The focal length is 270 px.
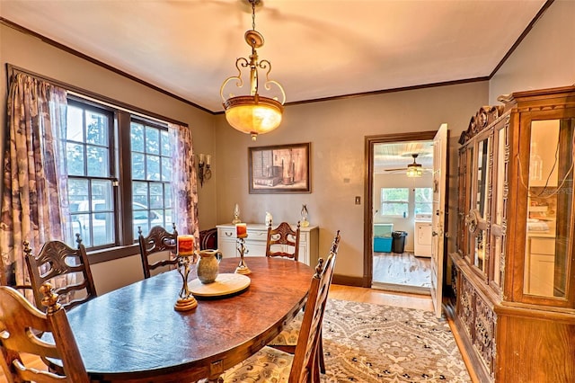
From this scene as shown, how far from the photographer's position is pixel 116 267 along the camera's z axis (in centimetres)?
288

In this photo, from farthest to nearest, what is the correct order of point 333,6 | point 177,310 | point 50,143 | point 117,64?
point 117,64 → point 50,143 → point 333,6 → point 177,310

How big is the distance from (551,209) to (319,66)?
2289 mm

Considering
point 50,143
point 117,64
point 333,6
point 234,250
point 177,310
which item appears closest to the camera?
point 177,310

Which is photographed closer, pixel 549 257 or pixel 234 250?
pixel 549 257

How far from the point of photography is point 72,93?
2502mm

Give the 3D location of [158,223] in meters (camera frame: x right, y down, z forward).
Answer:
(-1.70, 0.42, 3.52)

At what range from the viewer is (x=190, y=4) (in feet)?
6.21

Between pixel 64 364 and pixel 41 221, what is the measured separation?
1993 millimetres

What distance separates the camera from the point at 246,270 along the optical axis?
198cm

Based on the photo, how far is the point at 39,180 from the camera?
221 cm

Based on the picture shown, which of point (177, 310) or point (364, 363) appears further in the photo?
point (364, 363)

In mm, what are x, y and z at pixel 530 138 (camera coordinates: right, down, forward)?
(1397, -302, 1531)

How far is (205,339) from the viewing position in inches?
43.4

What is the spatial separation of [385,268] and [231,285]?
3950 millimetres

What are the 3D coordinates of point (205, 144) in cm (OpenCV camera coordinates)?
(-133, -76, 431)

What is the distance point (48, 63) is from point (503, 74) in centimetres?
431

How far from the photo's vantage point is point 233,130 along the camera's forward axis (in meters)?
4.43

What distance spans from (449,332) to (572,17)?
2.57 m

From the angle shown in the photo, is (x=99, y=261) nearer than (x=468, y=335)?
No

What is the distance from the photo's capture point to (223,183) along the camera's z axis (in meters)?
4.54

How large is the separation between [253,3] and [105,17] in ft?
3.82

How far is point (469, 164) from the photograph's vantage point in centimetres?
261
